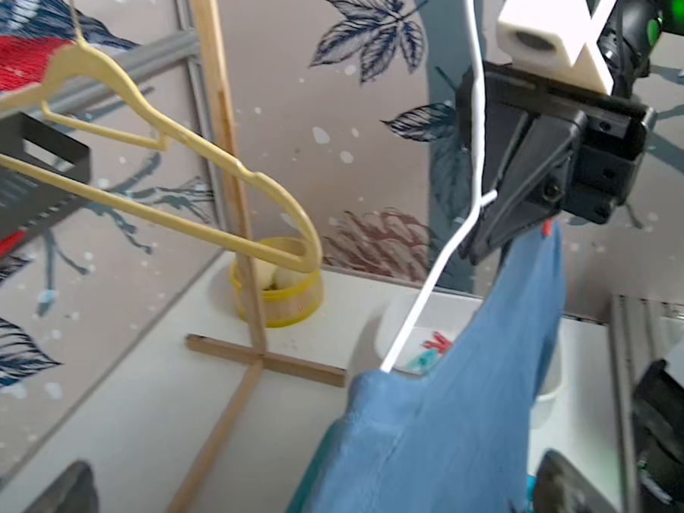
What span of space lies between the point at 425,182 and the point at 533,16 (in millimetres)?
701

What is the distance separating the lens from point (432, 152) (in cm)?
87.2

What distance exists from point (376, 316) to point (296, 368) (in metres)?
0.17

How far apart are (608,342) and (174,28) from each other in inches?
34.01

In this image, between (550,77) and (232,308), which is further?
(232,308)

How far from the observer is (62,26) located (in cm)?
67.2

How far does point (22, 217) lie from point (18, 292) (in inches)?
10.37

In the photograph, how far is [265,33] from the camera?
0.86 m

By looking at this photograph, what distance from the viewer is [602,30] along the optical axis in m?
0.24

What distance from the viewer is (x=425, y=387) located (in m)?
0.19

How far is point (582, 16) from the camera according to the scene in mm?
207

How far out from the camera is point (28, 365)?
0.73 metres

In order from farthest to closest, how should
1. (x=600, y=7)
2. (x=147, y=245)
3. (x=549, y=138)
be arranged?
(x=147, y=245)
(x=549, y=138)
(x=600, y=7)

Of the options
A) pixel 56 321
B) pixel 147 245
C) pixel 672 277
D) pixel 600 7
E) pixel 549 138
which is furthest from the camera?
pixel 147 245

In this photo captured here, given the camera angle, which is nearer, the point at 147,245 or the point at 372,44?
the point at 372,44

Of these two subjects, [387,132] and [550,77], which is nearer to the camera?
[550,77]

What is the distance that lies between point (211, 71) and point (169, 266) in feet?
1.71

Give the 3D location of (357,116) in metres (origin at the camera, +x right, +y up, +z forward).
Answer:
(0.025, 0.233, 0.884)

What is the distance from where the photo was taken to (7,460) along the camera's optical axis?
0.72m

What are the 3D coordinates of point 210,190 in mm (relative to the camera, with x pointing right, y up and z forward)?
(-285, 136, 1074)

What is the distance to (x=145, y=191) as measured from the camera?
906mm

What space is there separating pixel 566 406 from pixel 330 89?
0.57 m

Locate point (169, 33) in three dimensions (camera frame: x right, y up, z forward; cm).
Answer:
(-31.0, 37.6, 86.2)
